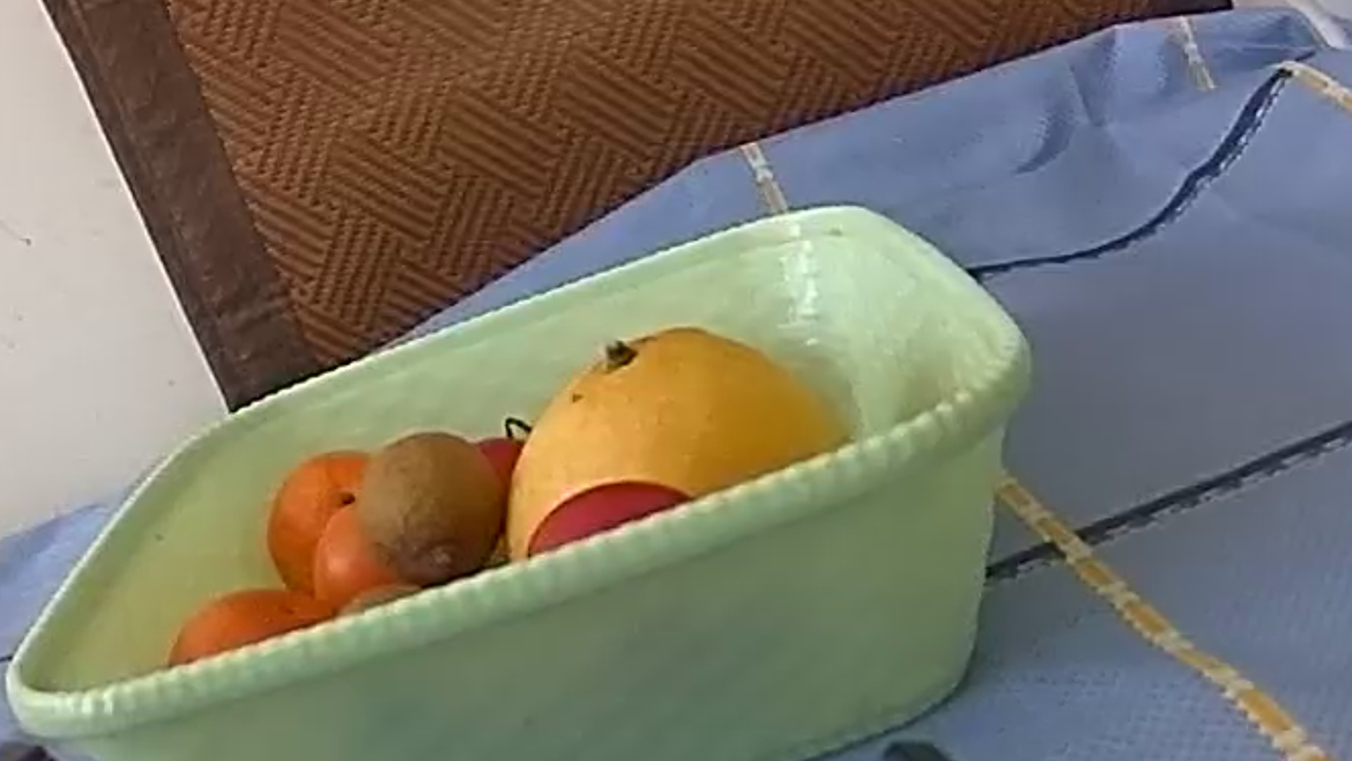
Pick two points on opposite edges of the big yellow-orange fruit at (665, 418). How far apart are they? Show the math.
Real size ~ 5.0 cm
Edge pixels: (517, 468), (793, 375)
Size in the image = sqrt((793 - 517)**2 + (468 - 375)**2) = 291 px
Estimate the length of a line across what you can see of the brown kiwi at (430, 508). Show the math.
Real size ~ 2.5 cm
Edge pixels: (368, 539), (496, 476)
Size in the image = sqrt((496 - 368)**2 + (539 - 476)**2) = 143 px
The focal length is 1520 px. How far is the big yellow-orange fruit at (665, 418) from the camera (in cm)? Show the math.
Depth = focal length * real size / size in the image = 1520 * 5.0 / 291 = 26.1 cm
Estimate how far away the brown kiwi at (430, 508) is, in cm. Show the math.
Depth = focal length * real size / size in the image = 1520 * 2.5 / 143 = 26.6 cm
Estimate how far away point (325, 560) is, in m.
0.293
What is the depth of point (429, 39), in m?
0.488
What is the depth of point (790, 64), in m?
0.490
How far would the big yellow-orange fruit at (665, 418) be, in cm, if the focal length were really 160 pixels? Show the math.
Depth = focal length * real size / size in the image = 160 * 5.0 / 291 = 2.7 cm
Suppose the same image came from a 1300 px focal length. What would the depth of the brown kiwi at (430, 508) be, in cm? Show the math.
Depth = focal length * real size / size in the image = 1300 * 2.5 / 143 = 22.7 cm
